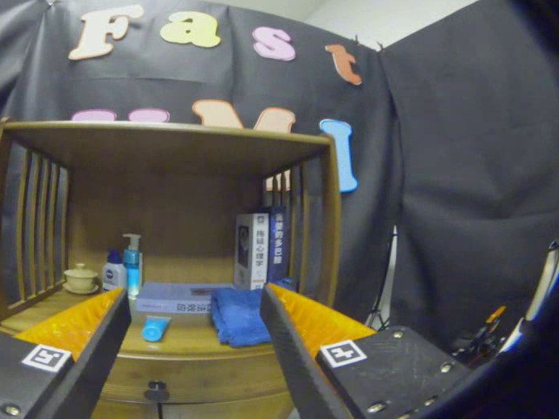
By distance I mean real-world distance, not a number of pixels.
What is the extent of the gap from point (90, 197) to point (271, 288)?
63.7 cm

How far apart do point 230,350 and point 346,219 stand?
0.765 m

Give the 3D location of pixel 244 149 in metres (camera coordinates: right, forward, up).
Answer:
(-0.061, 0.464, 0.123)

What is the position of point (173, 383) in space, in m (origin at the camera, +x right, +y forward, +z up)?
(-0.128, 0.294, -0.309)

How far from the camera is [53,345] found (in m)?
0.057

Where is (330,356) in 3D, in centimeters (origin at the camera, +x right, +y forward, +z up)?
(2.2, 7.6, -5.6)

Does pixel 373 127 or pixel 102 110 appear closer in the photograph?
pixel 102 110

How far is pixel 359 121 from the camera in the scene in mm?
1134

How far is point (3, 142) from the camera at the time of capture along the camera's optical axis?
0.712 feet

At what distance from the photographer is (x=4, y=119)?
214mm

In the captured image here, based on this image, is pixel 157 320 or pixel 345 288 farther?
pixel 345 288

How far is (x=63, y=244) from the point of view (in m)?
0.494

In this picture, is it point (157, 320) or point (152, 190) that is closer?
point (157, 320)

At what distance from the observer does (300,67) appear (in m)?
1.038

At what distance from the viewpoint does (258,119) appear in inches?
34.80

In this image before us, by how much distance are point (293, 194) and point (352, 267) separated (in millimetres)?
630

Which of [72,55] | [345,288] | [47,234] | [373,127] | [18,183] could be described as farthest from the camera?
[373,127]

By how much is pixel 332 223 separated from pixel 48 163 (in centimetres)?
57.9

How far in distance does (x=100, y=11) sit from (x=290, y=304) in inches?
53.36

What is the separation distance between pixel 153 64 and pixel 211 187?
574mm

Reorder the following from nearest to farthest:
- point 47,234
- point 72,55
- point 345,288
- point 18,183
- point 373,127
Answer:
point 47,234 < point 18,183 < point 72,55 < point 345,288 < point 373,127

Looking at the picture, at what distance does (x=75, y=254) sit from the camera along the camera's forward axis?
528mm

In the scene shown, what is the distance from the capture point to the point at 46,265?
0.403 m
